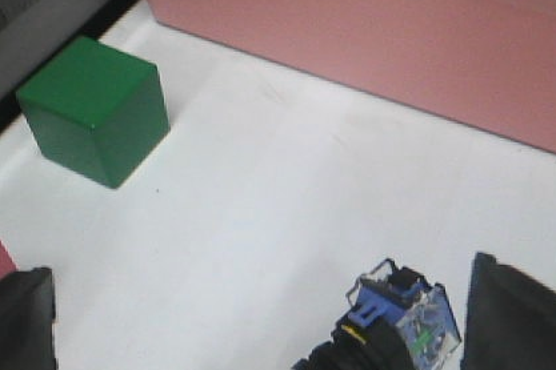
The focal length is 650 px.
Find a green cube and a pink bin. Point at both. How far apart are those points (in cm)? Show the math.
Green cube: pixel (92, 107), depth ≈ 29.7 cm
Pink bin: pixel (499, 0), depth ≈ 27.5 cm
Difference in the image plane ≈ 18.1 cm
Depth difference = 29.7 − 27.5 = 2.2 cm
Total distance = √(difference in the image plane² + depth difference²) = √(18.1² + 2.2²) = 18.2 cm
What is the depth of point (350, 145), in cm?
34.0
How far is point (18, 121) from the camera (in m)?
0.36
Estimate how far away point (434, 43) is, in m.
0.31
